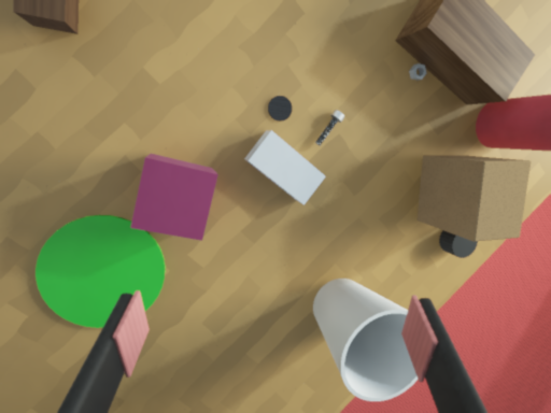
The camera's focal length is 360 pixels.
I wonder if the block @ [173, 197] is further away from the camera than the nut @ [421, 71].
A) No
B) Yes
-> A)
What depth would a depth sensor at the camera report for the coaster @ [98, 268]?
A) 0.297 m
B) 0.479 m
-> A)
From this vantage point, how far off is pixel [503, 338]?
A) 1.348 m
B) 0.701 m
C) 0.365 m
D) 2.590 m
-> A)
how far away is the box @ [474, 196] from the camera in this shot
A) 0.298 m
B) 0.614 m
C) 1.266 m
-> A)
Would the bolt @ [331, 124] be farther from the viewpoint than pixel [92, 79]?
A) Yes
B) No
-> A)
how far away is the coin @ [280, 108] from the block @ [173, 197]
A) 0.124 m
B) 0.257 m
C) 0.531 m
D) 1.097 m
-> A)
